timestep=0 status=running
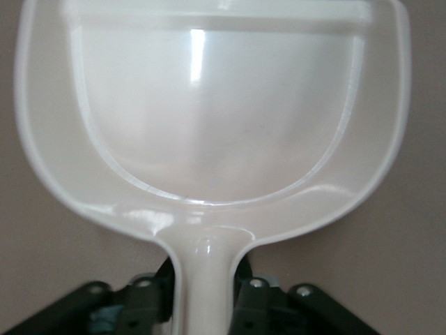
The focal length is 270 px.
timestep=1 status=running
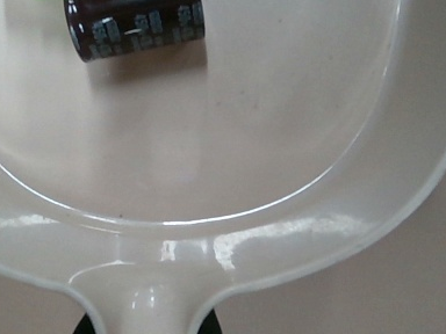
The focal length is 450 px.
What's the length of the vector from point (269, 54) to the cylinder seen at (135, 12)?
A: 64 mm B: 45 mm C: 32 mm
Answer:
A: 64 mm
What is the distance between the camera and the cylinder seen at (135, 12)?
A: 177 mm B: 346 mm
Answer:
A: 177 mm
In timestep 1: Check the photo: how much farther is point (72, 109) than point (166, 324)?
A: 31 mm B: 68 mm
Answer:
B: 68 mm
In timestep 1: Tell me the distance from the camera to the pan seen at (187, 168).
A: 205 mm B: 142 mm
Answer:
A: 205 mm
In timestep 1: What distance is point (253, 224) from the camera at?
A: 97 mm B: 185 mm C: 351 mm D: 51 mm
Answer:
B: 185 mm
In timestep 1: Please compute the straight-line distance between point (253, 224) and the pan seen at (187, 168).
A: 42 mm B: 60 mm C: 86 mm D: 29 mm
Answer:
A: 42 mm
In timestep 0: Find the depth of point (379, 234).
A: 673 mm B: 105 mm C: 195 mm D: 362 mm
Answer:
C: 195 mm
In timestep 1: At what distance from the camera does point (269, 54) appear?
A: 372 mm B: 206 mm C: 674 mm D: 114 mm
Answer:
B: 206 mm
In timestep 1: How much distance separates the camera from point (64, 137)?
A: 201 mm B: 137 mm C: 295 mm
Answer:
A: 201 mm
